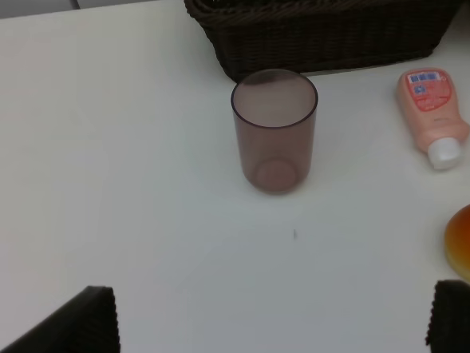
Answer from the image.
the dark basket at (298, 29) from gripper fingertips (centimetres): 38.8
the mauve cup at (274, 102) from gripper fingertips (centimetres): 30.2
